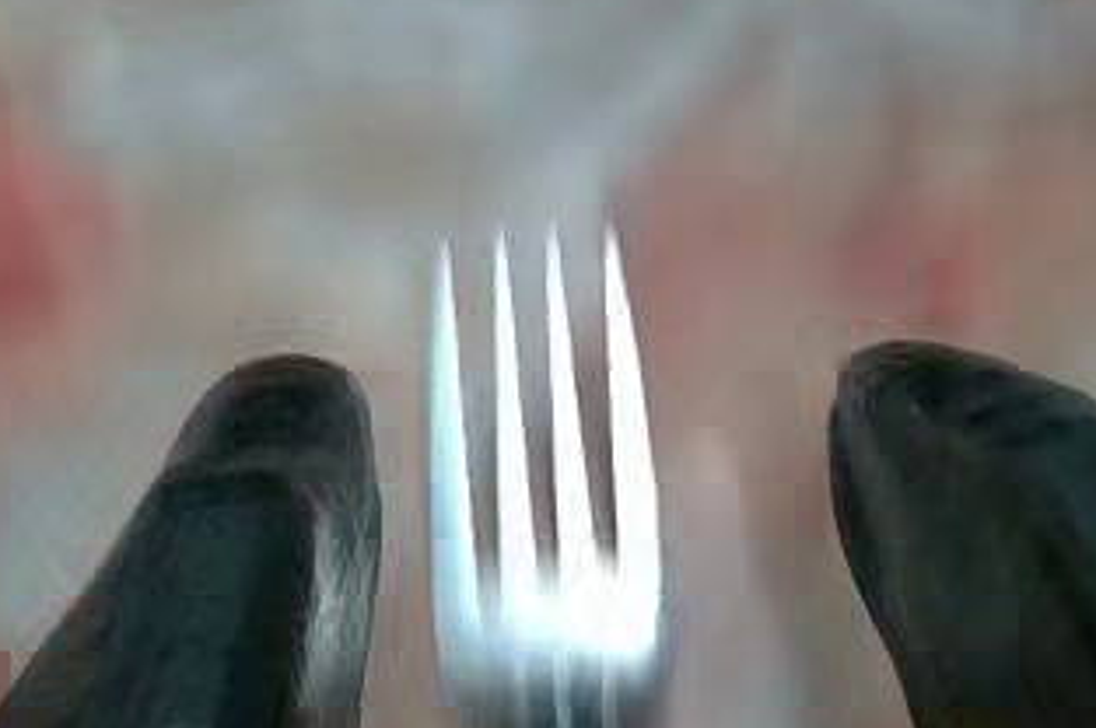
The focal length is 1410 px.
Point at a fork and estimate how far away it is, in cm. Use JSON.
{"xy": [548, 649], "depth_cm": 13.5}
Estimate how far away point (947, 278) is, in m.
0.179
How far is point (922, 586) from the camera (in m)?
0.092
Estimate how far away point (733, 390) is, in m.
0.163
